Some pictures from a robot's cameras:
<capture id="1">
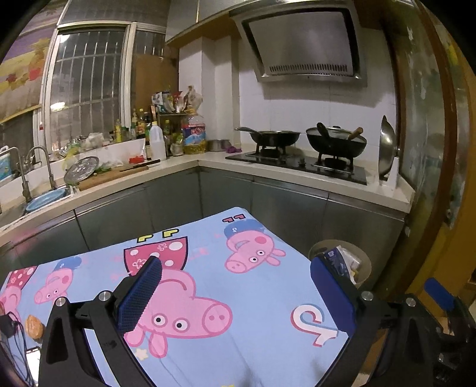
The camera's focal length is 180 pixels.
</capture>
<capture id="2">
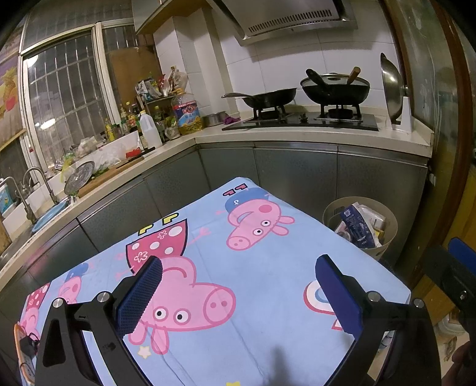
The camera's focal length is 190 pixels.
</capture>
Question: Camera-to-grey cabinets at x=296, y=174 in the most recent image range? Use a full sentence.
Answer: Along the camera's viewing axis, the grey cabinets at x=296, y=174 in the most recent image is 0.762 metres out.

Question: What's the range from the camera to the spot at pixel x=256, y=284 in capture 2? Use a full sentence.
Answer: From the lens, the spot at pixel x=256, y=284 in capture 2 is about 0.308 metres away.

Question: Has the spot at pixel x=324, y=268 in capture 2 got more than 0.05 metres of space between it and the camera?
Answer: yes

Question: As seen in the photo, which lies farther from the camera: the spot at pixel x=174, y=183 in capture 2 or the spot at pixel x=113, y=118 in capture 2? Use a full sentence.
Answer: Of the spot at pixel x=174, y=183 in capture 2 and the spot at pixel x=113, y=118 in capture 2, the more remote from the camera is the spot at pixel x=113, y=118 in capture 2.

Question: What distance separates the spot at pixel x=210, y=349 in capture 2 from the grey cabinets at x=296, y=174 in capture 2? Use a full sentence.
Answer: The grey cabinets at x=296, y=174 in capture 2 lies at a distance from the spot at pixel x=210, y=349 in capture 2 of about 0.698 metres.

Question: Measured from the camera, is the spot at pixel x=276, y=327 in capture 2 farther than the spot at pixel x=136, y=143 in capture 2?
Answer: no

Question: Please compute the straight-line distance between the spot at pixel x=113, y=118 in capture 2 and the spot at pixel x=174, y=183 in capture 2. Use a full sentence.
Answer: distance from the spot at pixel x=113, y=118 in capture 2 to the spot at pixel x=174, y=183 in capture 2 is roughly 0.817 metres

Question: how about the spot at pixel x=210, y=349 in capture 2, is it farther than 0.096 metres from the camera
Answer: yes

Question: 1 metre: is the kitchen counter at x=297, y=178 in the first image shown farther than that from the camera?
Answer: no

